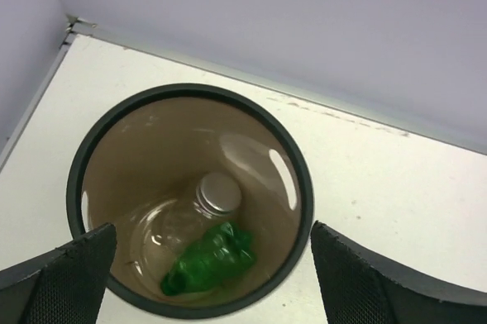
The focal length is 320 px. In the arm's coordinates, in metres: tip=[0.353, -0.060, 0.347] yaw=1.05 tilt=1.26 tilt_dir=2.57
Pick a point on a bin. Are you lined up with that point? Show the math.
Bin: at (190, 90)
Where the gripper would land if it went straight down: (183, 306)
Error right in the image ≈ -0.010 m (as if seen from straight overhead; perspective puts the point's pixel right of the landing spot)
Error up in the image ≈ 0.158 m
Image right, in the arm's axes = (cos(yaw), sin(yaw)) = (cos(1.05), sin(1.05)) = (0.498, 0.867)
Image up, in the arm's axes = (-sin(yaw), cos(yaw)) = (-0.867, 0.498)
Move = error right × image right + error up × image up = -0.010 × (0.498, 0.867) + 0.158 × (-0.867, 0.498) = (-0.142, 0.070) m
Goal = tip + move = (0.353, -0.060) + (-0.142, 0.070) = (0.211, 0.010) m
Length of the move = √((-0.142)² + 0.070²) = 0.158 m
Lined up (within 0.02 m)? 0.158 ≥ 0.02, so no
